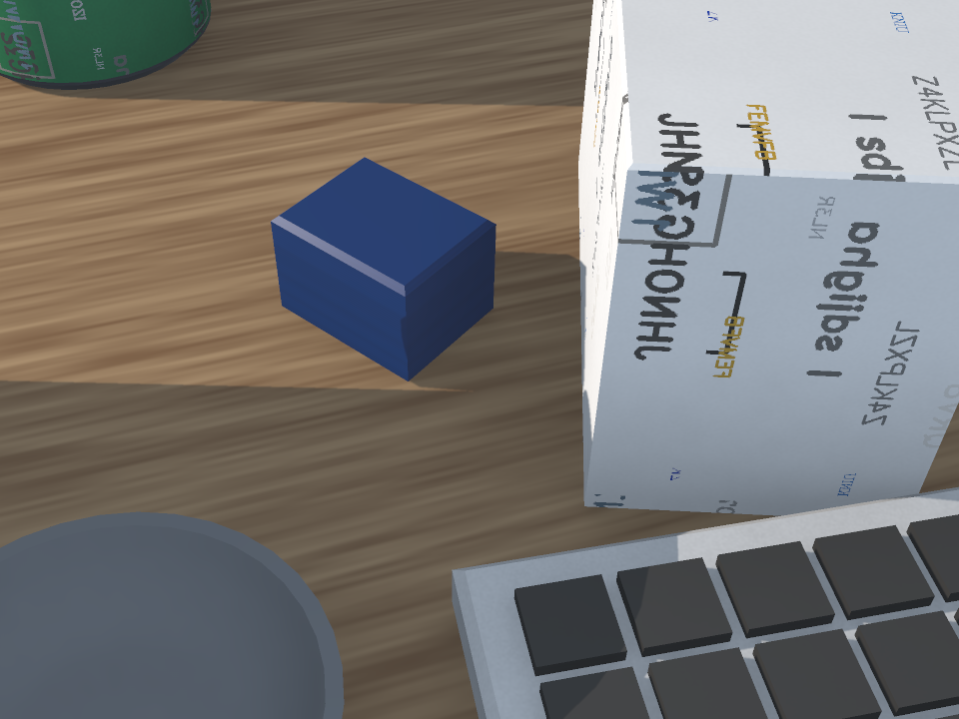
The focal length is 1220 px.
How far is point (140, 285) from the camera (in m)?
0.296
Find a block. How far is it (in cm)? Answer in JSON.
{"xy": [386, 266], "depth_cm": 26.0}
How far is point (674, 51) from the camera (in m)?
0.213
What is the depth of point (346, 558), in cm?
24.1
